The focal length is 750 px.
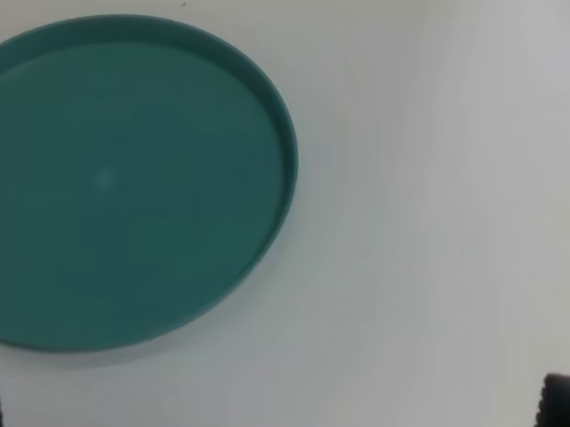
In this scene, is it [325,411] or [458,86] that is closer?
[325,411]

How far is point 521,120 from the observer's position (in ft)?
1.51

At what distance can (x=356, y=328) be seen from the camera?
38.5 cm

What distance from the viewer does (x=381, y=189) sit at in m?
0.43

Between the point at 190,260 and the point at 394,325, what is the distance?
112 millimetres

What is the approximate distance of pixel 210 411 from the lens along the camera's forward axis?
1.182 feet

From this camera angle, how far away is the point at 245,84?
467mm

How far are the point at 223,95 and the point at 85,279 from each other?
0.14m

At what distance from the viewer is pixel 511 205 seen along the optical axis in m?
0.43

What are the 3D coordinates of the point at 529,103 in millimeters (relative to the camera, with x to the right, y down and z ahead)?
(146, -66, 467)

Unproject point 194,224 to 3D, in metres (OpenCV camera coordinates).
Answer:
(-0.050, 0.006, 0.415)

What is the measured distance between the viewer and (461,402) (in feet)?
1.19

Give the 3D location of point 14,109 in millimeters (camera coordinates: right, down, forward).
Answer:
(-166, -64, 460)

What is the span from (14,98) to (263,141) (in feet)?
0.52

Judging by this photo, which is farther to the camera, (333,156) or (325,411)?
(333,156)

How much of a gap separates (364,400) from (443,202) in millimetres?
126

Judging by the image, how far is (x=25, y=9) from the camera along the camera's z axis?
513 millimetres

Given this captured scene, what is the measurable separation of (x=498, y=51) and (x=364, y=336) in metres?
0.22

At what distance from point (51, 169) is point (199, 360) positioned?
0.15 metres

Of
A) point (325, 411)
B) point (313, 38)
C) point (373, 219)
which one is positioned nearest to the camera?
point (325, 411)

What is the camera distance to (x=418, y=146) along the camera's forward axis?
44.9 centimetres

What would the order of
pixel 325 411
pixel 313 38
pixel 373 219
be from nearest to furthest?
pixel 325 411, pixel 373 219, pixel 313 38

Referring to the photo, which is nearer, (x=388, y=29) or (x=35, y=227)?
(x=35, y=227)
